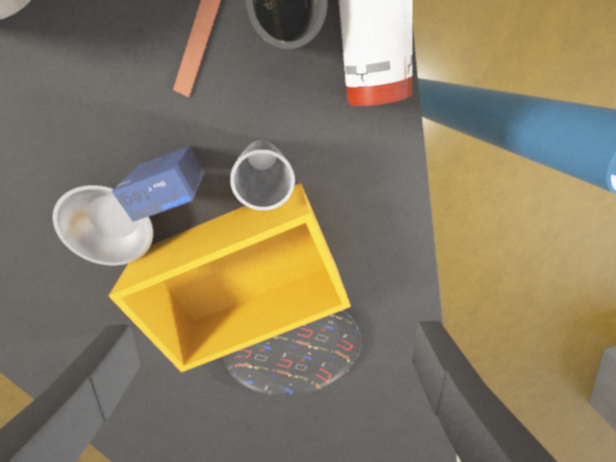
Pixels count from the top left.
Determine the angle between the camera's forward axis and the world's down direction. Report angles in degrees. 30°
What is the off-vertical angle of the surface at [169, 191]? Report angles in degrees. 90°
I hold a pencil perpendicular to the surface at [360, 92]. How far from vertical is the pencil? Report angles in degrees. 52°
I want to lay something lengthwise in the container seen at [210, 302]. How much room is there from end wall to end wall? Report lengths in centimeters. 18cm
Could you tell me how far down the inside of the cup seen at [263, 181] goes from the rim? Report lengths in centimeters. 7cm
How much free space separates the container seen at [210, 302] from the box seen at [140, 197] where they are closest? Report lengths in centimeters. 5cm
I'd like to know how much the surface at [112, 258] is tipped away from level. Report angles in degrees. 63°
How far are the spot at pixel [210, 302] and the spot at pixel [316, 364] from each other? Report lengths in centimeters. 19cm
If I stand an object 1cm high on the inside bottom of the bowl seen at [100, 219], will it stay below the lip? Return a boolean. True
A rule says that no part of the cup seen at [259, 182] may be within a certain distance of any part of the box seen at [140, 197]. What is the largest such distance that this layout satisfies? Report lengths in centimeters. 4cm
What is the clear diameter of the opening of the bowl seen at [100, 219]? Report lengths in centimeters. 8cm
